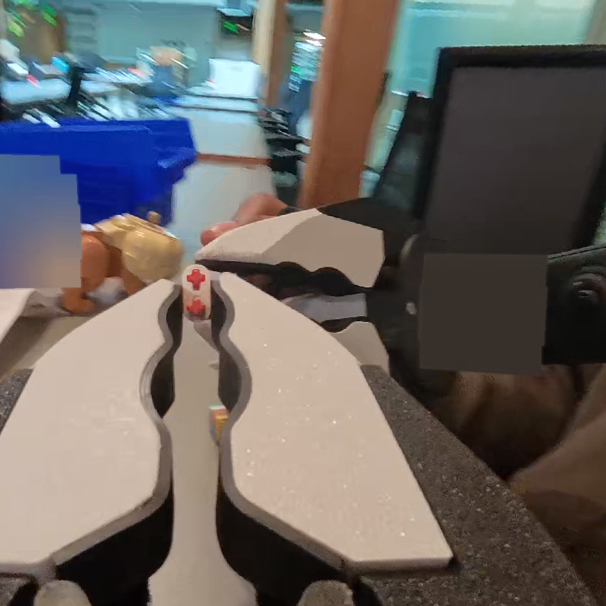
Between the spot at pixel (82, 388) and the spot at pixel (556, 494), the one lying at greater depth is the spot at pixel (556, 494).
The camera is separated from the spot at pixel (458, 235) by 86.6 centimeters.
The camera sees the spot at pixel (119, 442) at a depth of 7.5 centimeters.
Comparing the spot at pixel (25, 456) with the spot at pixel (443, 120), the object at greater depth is the spot at pixel (443, 120).
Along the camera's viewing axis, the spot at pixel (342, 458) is 7.9 centimeters out.
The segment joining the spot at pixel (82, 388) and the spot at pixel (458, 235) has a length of 83.2 centimeters.
